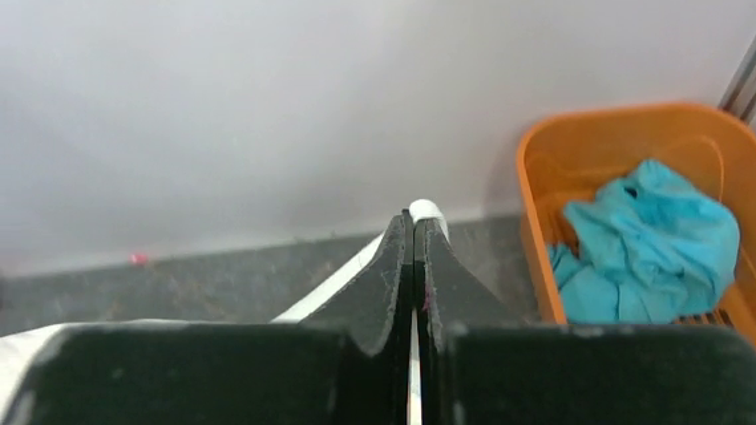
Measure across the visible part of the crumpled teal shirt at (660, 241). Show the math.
Physical span ≈ 17.5 cm
Endpoints: (578, 241), (739, 241)
Span in pixels = 739 − 578 = 161 px
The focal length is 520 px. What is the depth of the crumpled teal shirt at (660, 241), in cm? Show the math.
Depth = focal length × physical span ÷ span in pixels = 520 × 17.5 ÷ 161 = 56.5 cm
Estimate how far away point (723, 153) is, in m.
0.624
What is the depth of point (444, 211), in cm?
72.6
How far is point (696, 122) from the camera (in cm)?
62.5
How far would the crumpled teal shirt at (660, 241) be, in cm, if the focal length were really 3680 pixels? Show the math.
Depth = focal length × physical span ÷ span in pixels = 3680 × 17.5 ÷ 161 = 400.0 cm
